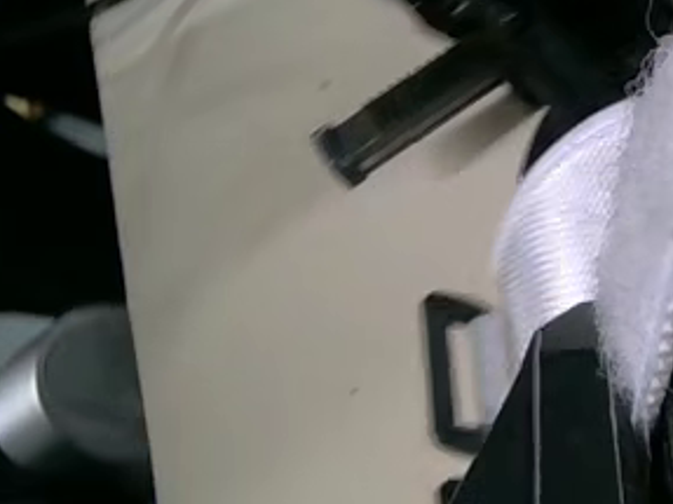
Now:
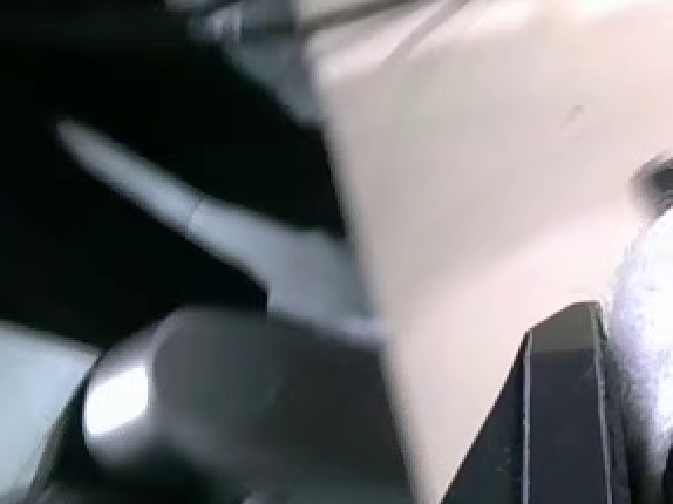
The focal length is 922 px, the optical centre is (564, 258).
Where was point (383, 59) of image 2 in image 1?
[151, 43]
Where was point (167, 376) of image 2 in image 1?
[56, 380]
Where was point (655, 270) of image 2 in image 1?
moved
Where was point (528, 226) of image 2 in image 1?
[267, 216]
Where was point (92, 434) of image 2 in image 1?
[0, 434]
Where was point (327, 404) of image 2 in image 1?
hidden
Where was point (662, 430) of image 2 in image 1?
moved
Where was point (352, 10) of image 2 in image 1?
out of view
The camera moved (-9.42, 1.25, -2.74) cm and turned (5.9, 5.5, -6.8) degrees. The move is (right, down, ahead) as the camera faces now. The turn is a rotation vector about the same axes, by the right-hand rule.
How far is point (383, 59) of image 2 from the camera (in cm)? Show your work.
In image 1: (151, 43)
Lens distortion: small
Without the rotation = (151, 43) rotated by (-5.9, -5.5, 6.8) degrees = (74, 80)
Disparity in x = 74 - 383 = -309 px
Pixels from centre = 74 - 564 = -490 px
Depth = (focal length · move right - pixels from centre · move ahead) / disparity = (922 · (-9.42) - (-490) · (-2.74)) / (-309) = (-8685.24 - 1342.6) / (-309) = -10027.84 / (-309) = 32.5 cm
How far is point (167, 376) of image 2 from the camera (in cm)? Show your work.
In image 1: (56, 380)
Lens distortion: small
Without the rotation = (56, 380) rotated by (-5.9, -5.5, 6.8) degrees = (-94, 417)
Disparity in x = -94 - 167 = -261 px
Pixels from centre = -94 - 564 = -658 px
Depth = (focal length · move right - pixels from centre · move ahead) / disparity = (922 · (-9.42) - (-658) · (-2.74)) / (-261) = (-8685.24 - 1802.92) / (-261) = -10488.16 / (-261) = 40.2 cm
